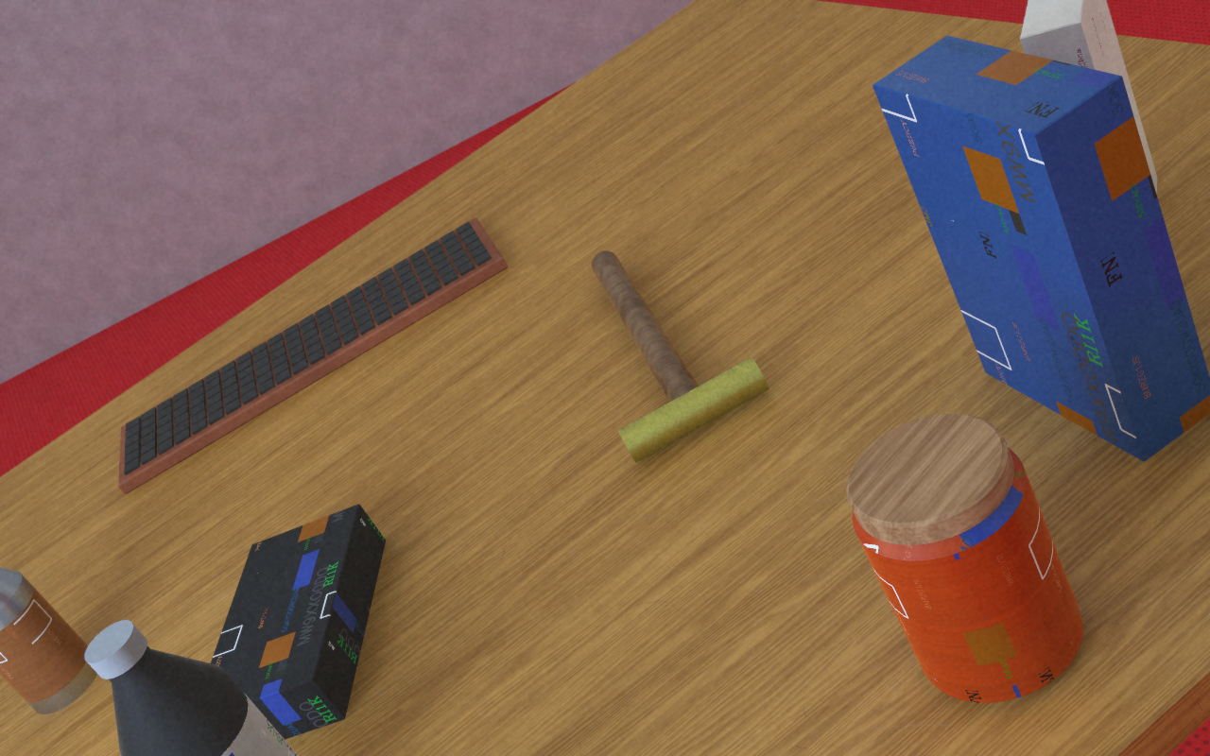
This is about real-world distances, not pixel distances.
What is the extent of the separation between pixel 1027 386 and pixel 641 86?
0.843 metres

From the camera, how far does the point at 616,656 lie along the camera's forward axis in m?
0.866

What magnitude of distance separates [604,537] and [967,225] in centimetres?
32.7

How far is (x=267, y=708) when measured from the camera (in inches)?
36.72

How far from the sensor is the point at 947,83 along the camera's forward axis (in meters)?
0.771

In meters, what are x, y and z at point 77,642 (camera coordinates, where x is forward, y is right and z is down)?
(1.121, -0.420, 0.210)

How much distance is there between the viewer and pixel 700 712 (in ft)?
2.617

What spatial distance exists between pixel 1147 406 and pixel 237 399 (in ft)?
2.949

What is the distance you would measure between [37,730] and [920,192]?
0.786m

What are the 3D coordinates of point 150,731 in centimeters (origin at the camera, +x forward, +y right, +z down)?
(75.1, -24.2, 18.9)

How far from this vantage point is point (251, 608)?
102.1cm

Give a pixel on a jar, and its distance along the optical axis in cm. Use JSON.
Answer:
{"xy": [965, 558], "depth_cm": 65.0}

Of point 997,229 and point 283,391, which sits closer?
point 997,229

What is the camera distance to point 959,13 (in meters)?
3.582

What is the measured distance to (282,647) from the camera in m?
0.962

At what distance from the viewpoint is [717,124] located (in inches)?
56.45

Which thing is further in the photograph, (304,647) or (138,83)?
(138,83)

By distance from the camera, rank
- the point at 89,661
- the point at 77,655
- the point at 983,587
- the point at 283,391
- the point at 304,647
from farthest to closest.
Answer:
the point at 283,391
the point at 77,655
the point at 304,647
the point at 89,661
the point at 983,587
